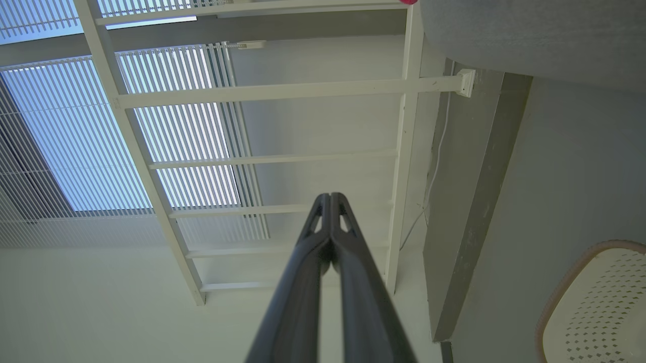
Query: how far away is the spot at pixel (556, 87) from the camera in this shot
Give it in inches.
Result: 17.8
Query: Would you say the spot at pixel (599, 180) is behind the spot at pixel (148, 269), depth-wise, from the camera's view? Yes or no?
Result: no
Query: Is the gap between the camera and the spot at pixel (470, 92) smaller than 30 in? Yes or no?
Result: yes
